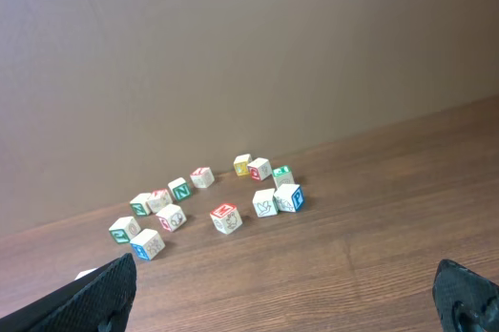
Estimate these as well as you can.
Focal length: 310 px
### How far would I have to move to get from the airplane cube at (147, 242) to the green-lettered cube at (123, 229) in a straight line?
A. 869mm
B. 183mm
C. 84mm
D. 399mm
C.

### From this vantage point, how far off is the airplane cube at (147, 242)?
A. 433mm
B. 1530mm
C. 814mm
D. 231mm
A.

### Would a 20mm slot accommodate the airplane cube at (147, 242) widthwise?
A. Yes
B. No
B.

